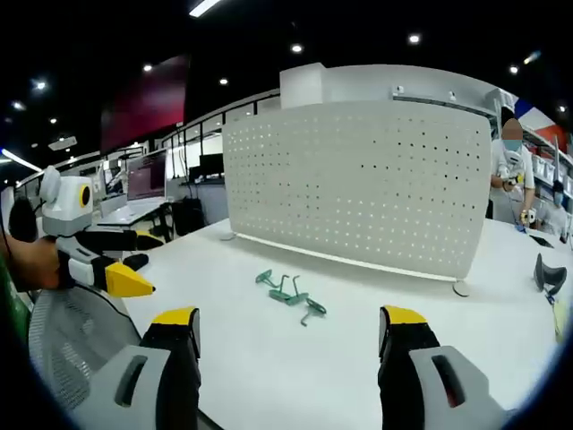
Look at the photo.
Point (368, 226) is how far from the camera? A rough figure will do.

approximately 0.39m

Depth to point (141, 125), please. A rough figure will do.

approximately 0.55m

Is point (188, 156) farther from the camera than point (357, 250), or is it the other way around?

point (188, 156)

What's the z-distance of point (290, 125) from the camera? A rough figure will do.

approximately 0.41m

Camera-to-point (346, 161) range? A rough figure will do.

approximately 0.37m

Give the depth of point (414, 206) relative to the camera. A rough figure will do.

approximately 0.32m

